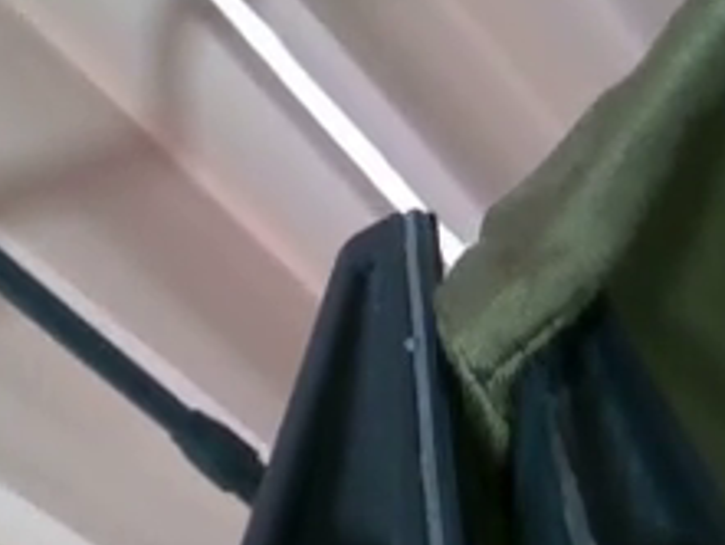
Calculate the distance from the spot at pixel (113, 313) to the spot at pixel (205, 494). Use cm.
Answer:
approx. 22.8 cm
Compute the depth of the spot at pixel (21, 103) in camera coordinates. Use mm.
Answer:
approx. 747 mm
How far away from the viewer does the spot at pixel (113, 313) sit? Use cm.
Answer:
approx. 79.7 cm
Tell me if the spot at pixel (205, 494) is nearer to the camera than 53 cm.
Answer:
no
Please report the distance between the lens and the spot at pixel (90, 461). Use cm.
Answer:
approx. 89.1 cm
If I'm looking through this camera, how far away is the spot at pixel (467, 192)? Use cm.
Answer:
approx. 79.3 cm
